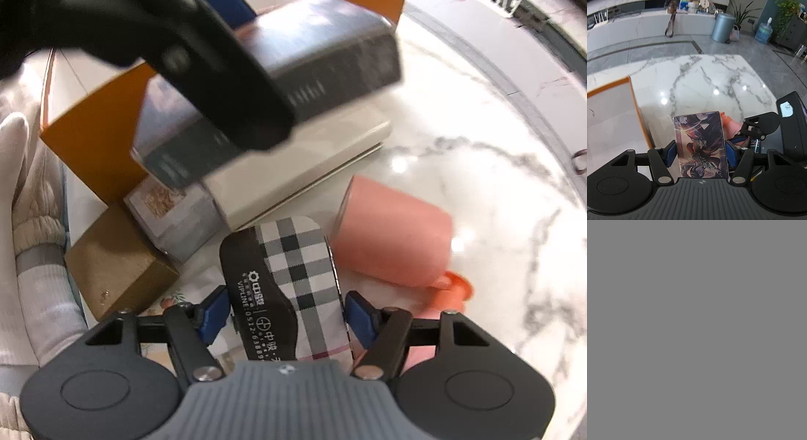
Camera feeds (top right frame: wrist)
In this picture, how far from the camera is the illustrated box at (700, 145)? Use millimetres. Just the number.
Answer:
123
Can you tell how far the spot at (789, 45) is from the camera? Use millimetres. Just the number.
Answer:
1981
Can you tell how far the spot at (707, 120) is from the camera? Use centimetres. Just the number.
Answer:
13.0
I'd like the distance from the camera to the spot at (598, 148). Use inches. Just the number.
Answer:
9.0
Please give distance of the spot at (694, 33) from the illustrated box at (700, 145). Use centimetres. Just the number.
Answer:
166.5
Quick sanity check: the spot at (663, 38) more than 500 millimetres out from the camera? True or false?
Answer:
True.
